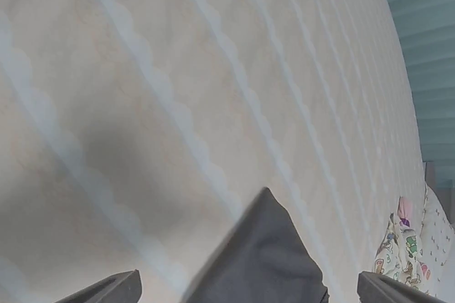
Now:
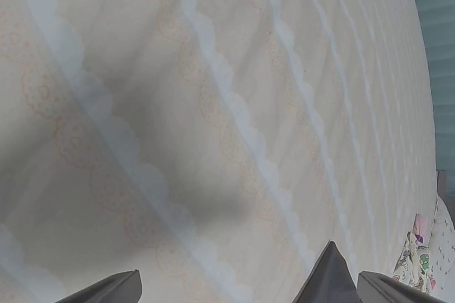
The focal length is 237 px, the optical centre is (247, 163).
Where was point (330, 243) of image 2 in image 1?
[264, 190]
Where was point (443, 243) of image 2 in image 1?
[436, 233]
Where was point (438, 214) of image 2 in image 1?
[428, 204]
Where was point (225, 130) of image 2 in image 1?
[100, 29]
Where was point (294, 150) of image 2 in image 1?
[193, 64]
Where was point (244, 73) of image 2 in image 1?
out of view
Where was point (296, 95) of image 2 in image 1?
[194, 13]
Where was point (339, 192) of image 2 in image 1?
[271, 131]
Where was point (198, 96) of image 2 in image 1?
out of view
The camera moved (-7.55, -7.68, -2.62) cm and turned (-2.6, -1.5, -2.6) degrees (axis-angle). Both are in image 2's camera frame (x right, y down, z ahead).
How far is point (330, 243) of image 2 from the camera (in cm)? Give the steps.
Same point in image 1: (264, 190)
Lens distortion: too large to triangulate
Estimated depth ≈ 25.8 cm
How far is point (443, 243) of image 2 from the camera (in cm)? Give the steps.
Same point in image 1: (436, 233)
Lens distortion: too large to triangulate
Estimated depth ≈ 107.8 cm
